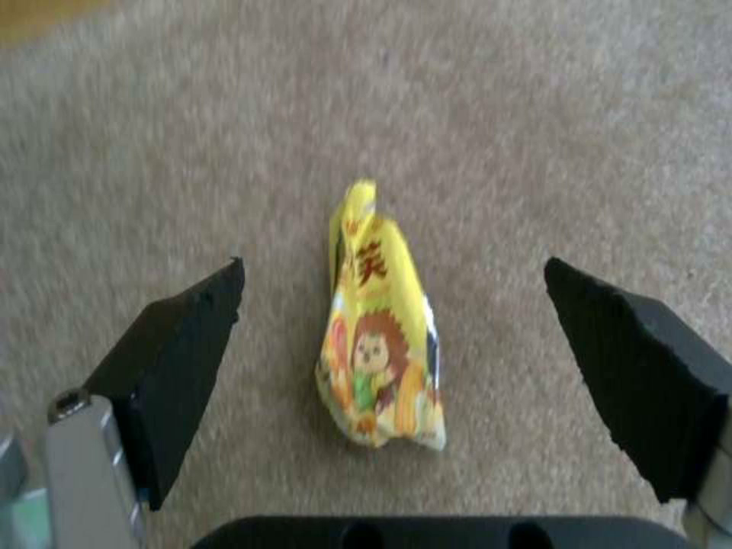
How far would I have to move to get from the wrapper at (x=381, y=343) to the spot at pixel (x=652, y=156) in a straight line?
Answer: 9.0 inches
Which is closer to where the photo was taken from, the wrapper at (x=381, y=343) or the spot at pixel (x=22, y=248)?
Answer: The wrapper at (x=381, y=343)
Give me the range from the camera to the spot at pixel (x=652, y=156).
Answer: 10.1 inches
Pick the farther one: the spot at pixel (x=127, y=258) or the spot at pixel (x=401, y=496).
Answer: The spot at pixel (x=127, y=258)
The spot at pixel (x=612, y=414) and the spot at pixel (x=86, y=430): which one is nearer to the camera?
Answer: The spot at pixel (x=86, y=430)
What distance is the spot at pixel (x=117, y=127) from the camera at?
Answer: 9.5 inches
